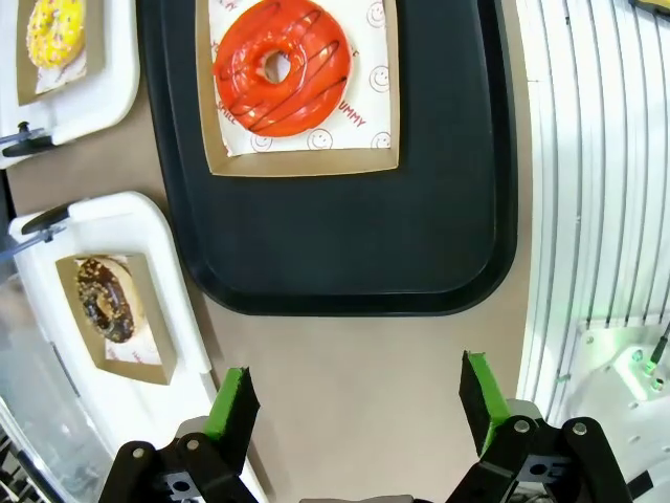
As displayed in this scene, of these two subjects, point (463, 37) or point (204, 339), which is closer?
point (463, 37)

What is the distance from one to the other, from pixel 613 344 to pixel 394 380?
0.996 ft

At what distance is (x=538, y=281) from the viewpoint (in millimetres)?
398

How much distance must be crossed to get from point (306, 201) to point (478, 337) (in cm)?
17.3

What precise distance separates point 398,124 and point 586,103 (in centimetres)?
25.0

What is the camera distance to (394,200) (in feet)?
0.862

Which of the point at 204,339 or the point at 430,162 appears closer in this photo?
the point at 430,162

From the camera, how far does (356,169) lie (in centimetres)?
24.1

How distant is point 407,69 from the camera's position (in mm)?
228

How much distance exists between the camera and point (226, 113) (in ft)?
0.825

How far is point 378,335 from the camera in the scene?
1.005 ft

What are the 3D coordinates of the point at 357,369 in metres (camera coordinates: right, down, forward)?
(0.020, 0.099, 0.324)

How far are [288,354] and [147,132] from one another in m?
0.236

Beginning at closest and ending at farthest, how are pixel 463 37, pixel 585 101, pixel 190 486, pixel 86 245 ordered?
pixel 190 486, pixel 463 37, pixel 585 101, pixel 86 245

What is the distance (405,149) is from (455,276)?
0.100 metres

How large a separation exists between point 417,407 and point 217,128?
0.949 ft

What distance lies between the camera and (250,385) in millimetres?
137

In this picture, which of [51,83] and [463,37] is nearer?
[463,37]

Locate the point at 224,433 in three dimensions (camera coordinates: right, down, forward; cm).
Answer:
(-3.3, 5.3, 10.3)

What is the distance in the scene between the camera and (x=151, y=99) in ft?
0.874

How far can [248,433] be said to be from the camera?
0.124m

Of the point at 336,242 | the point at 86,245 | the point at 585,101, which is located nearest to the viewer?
the point at 336,242

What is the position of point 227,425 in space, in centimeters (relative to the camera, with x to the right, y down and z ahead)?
(-3.3, 5.2, 10.7)
